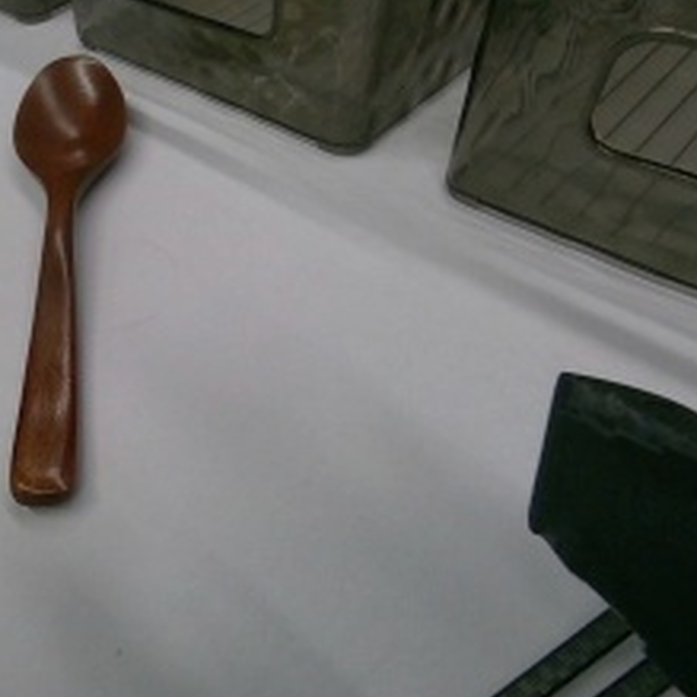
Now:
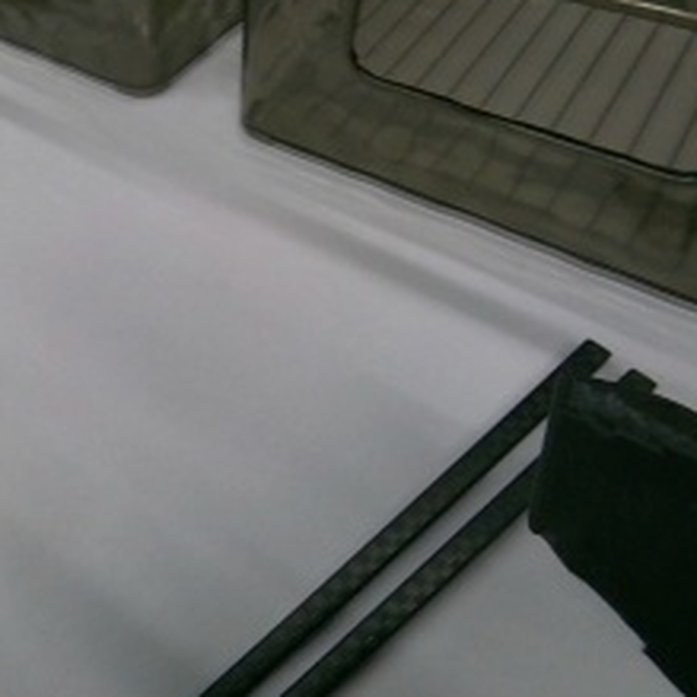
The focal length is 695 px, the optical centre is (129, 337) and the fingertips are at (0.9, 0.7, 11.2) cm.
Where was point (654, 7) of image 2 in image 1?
out of view
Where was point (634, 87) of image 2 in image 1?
out of view
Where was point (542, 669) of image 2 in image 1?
out of view
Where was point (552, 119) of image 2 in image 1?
out of view
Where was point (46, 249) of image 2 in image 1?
[258, 290]
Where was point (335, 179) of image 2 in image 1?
[547, 246]
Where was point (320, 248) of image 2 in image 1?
[533, 311]
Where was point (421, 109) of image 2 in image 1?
[645, 179]
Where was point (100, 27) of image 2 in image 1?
[309, 88]
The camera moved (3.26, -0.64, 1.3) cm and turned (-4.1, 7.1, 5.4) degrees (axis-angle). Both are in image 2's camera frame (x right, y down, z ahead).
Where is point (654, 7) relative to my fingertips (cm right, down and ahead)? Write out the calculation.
Match in image 1: out of view, so can't triangulate
Estimated depth ≈ 12.7 cm
Right of the camera = (x - centre x) * depth / focal length = (654 - 129) * 12.7 / 695 = 9.6 cm
Down from the camera = (y - centre y) * depth / focal length = (7 - 337) * 12.7 / 695 = -6.0 cm
From the fingertips = (right, down, depth) - fingertips = (9.6, -6.0, 12.7) - (0.9, 0.7, 11.2) = (8.7, -6.7, 1.5) cm
Would the fingertips close on that exact spot? no
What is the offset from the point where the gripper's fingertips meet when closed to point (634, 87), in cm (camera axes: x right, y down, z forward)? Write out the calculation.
Match in image 1: out of view, so can't triangulate
Estimated depth ≈ 13.7 cm
Right of the camera ≈ 10.1 cm
Down from the camera ≈ -5.0 cm
From the fingertips = (right, down, depth) - fingertips = (10.1, -5.0, 13.7) - (0.9, 0.7, 11.2) = (9.2, -5.7, 2.5) cm
Would the fingertips close on that exact spot? no
